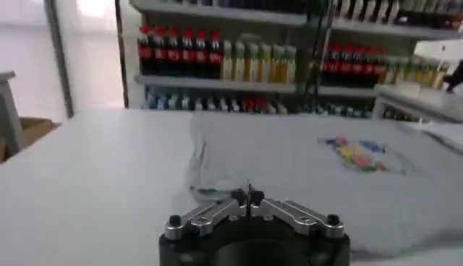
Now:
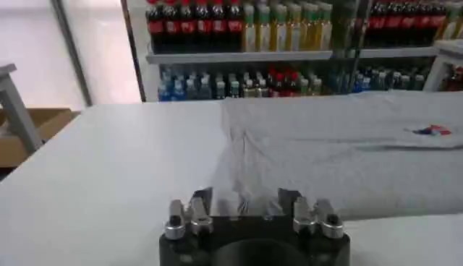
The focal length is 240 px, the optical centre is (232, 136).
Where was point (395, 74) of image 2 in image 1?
[349, 109]
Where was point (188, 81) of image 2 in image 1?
[170, 101]
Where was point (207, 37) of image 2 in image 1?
[191, 65]
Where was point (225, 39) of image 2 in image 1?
[206, 68]
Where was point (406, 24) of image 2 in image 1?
[356, 71]
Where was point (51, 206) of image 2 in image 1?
[65, 163]
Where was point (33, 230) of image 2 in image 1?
[55, 174]
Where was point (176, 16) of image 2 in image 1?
[164, 45]
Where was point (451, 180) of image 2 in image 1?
[334, 166]
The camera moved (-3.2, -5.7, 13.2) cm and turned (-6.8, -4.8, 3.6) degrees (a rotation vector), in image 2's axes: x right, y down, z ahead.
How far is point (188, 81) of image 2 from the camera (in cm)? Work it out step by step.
In image 1: (170, 101)
Lens distortion: small
Corrected for the turn = (170, 101) rotated by (6.8, 4.8, -3.6) degrees = (187, 76)
Shift in y = 76 - 81 = -5 px, too small to triangulate
Depth ≈ 118.5 cm
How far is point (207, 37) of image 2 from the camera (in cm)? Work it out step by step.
In image 1: (191, 65)
Lens distortion: small
Corrected for the turn = (191, 65) rotated by (6.8, 4.8, -3.6) degrees = (205, 36)
Shift in x = 205 - 207 = -2 px, too small to triangulate
Depth ≈ 110.9 cm
